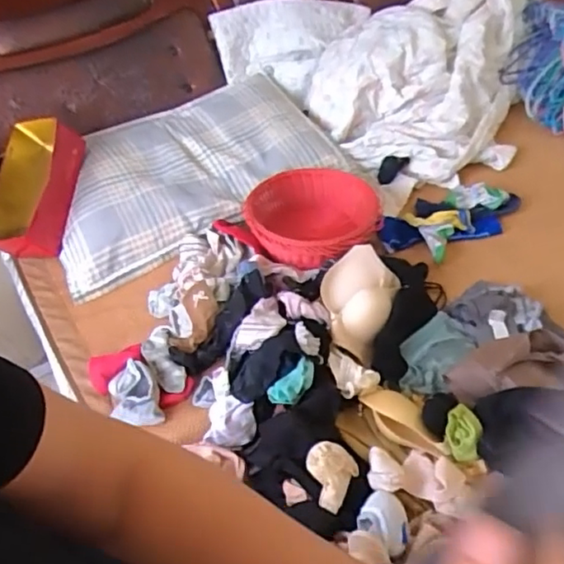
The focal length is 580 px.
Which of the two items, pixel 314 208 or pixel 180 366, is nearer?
pixel 180 366

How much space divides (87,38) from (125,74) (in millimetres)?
117

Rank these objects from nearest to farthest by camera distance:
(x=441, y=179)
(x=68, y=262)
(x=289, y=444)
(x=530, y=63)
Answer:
(x=289, y=444)
(x=68, y=262)
(x=441, y=179)
(x=530, y=63)

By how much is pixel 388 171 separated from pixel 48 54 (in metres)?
0.86

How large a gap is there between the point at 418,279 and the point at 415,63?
54.8cm

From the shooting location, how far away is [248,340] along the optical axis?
3.272ft

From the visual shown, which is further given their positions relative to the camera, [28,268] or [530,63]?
[530,63]

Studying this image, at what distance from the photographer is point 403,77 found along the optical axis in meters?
1.39

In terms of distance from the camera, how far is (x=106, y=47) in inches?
56.47

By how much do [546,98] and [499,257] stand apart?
492mm

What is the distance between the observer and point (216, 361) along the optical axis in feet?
3.37

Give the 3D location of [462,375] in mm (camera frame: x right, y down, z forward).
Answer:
(292, 152, 944)

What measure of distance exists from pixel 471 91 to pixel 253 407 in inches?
35.29

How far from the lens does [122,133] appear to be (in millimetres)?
1348

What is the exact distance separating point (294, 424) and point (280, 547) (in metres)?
0.52

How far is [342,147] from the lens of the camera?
54.45 inches

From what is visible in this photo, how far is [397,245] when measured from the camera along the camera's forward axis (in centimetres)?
123.6

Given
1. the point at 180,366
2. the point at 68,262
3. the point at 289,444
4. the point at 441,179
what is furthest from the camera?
the point at 441,179

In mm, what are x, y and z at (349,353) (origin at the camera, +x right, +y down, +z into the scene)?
(117, 124, 1009)

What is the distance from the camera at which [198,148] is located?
135.8 centimetres

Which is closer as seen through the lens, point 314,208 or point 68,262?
point 68,262

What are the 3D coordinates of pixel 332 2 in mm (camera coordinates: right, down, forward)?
(136, -748, 1559)

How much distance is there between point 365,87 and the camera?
137.4 centimetres
